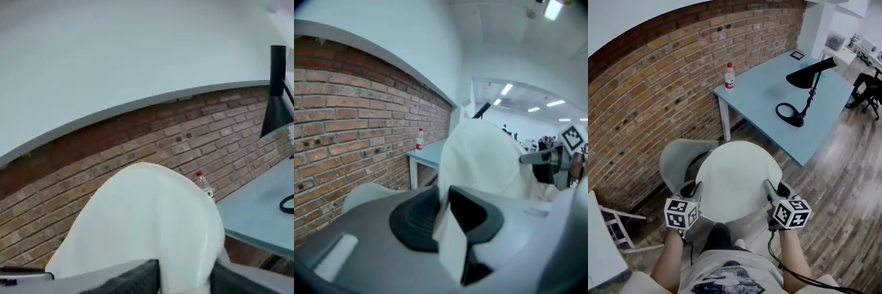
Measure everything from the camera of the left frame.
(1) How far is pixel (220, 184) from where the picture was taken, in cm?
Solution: 87 centimetres
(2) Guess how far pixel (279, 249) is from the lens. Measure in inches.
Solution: 10 inches
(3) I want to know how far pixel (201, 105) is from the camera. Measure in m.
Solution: 1.00 metres
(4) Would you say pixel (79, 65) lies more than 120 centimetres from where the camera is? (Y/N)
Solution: N
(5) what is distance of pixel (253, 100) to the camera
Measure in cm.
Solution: 112 centimetres
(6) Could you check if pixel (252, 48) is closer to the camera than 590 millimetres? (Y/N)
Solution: N
